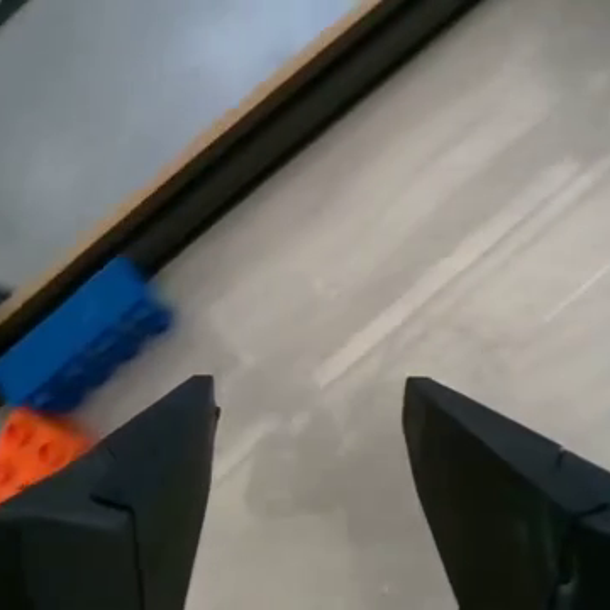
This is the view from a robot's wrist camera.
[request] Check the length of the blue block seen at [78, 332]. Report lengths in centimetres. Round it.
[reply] 7 centimetres.
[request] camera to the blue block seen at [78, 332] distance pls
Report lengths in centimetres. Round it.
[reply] 20 centimetres.
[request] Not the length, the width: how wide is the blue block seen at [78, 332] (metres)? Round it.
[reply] 0.03 metres.
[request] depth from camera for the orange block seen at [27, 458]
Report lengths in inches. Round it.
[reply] 8 inches.
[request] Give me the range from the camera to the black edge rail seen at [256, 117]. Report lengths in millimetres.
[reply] 218 millimetres.
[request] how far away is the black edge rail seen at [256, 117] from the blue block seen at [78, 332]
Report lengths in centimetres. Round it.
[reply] 11 centimetres.
